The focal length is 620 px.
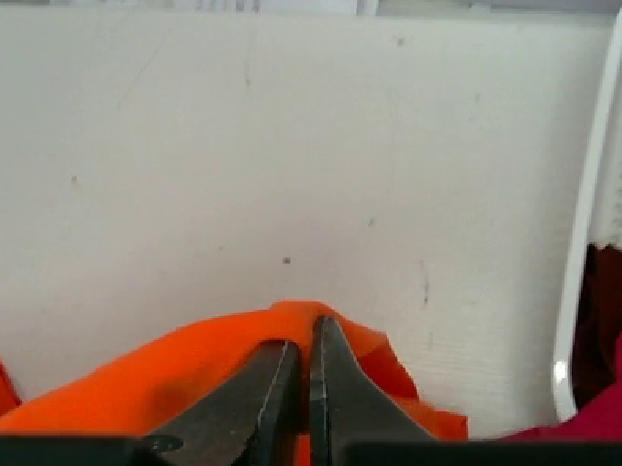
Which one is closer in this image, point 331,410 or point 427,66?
point 331,410

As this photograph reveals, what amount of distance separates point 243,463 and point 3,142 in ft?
1.933

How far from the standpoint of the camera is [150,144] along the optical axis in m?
0.544

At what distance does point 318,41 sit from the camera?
534 mm

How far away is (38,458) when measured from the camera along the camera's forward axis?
33 millimetres

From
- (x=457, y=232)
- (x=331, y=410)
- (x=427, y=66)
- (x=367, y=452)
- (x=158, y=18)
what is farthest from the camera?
(x=158, y=18)

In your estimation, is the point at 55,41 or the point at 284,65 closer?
the point at 284,65

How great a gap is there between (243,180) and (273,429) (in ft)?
1.455

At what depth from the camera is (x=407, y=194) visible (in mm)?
486

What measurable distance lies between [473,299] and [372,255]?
8.4cm

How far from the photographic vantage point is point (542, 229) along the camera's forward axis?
457mm

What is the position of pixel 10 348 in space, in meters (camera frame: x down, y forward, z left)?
(0.098, 0.523, 0.253)

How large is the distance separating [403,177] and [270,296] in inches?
5.59

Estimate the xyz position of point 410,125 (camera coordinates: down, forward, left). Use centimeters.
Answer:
(-8.7, 49.9, -8.0)

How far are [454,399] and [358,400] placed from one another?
37.6 cm

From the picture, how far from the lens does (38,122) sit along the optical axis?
22.55 inches

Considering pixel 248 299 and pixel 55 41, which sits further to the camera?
pixel 55 41

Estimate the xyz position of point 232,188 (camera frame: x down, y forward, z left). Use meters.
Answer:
(-0.037, 0.517, 0.065)

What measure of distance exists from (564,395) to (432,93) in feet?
0.864

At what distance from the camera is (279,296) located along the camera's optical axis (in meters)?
0.486

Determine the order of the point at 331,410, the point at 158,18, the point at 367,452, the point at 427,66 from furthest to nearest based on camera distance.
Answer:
the point at 158,18 > the point at 427,66 > the point at 331,410 > the point at 367,452

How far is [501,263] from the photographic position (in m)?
0.457

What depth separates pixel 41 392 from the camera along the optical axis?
0.507 meters
